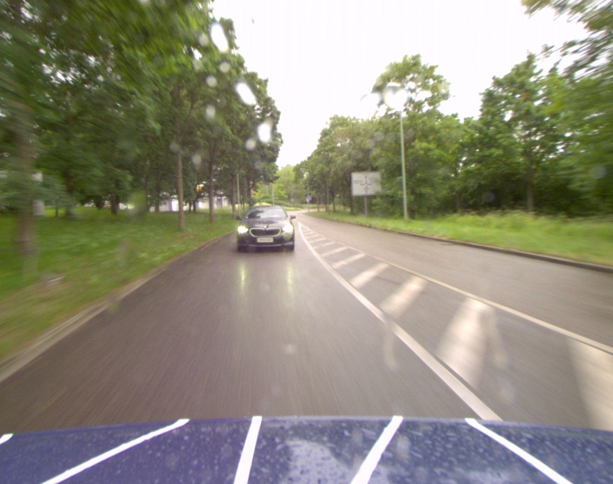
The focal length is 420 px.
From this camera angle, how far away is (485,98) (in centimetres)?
3207

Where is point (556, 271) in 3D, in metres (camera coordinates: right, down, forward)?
(5.34, 0.58, 9.86)

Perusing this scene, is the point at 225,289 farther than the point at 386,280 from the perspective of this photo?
No

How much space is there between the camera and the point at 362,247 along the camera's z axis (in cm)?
1435

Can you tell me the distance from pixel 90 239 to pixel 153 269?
4.30m

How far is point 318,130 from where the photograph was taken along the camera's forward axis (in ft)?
169

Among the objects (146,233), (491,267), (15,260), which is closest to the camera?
(15,260)

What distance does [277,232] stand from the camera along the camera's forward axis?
14297 millimetres

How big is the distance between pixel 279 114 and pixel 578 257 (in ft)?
63.0

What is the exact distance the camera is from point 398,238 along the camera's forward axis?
1764 centimetres

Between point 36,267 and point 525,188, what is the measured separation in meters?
36.2

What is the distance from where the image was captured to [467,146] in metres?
32.5

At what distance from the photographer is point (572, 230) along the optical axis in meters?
15.9

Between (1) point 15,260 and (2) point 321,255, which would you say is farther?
(2) point 321,255

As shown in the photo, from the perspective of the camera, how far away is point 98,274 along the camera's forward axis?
8.08 meters

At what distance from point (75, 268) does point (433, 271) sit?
25.4 feet

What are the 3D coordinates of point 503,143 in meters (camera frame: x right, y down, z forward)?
(12.48, -6.42, 28.18)

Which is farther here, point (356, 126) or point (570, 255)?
point (356, 126)

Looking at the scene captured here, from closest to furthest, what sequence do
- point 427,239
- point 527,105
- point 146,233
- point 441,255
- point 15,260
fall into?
point 15,260 < point 441,255 < point 146,233 < point 427,239 < point 527,105

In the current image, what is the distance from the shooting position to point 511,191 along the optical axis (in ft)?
117

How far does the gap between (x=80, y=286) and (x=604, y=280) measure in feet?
32.5

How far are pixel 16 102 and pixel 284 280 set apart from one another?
5.75m

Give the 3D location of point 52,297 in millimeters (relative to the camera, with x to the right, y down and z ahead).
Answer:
(-3890, 855, 6013)
